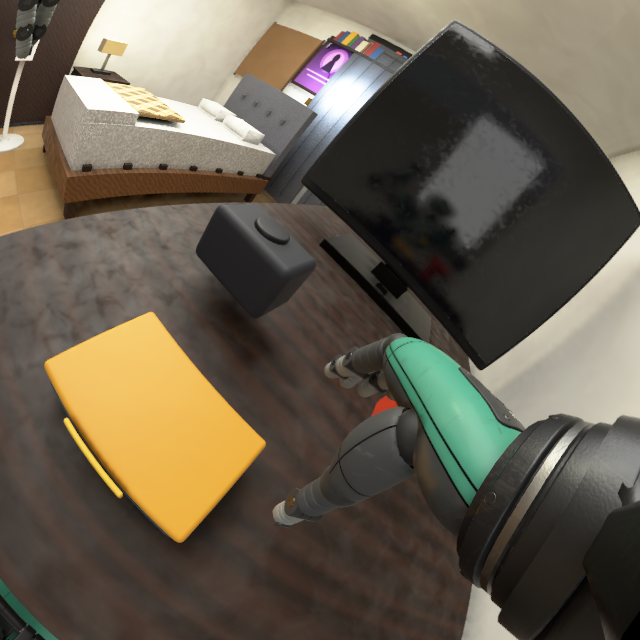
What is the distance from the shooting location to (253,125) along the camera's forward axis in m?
2.41

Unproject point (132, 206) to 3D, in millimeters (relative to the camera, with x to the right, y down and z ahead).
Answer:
(-1379, -835, 1567)

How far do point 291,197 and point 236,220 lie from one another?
308.4 centimetres

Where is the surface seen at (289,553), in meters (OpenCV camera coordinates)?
(-0.032, 0.248, 0.216)

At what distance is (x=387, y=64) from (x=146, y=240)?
3.32 meters

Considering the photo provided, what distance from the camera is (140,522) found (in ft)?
0.51

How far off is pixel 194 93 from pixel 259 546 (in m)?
4.68

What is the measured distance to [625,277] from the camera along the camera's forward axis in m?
0.49

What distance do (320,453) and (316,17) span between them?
460.2 cm

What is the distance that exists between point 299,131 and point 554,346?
273.9 centimetres

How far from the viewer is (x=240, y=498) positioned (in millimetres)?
232

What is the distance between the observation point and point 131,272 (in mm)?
313

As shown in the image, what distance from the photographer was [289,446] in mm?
314

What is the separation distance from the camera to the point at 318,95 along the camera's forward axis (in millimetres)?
2453

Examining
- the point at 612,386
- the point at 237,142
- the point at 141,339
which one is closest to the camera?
the point at 141,339

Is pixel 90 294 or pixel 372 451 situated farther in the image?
pixel 90 294

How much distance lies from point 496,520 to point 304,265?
1.060 ft

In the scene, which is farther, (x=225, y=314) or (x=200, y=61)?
(x=200, y=61)

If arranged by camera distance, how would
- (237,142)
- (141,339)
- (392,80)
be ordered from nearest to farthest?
(141,339), (392,80), (237,142)

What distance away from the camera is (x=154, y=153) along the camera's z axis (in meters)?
1.37

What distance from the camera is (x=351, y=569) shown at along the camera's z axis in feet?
0.77

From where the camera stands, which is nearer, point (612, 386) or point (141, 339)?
point (141, 339)

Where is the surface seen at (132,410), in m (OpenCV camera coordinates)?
(-0.151, 0.073, 0.176)
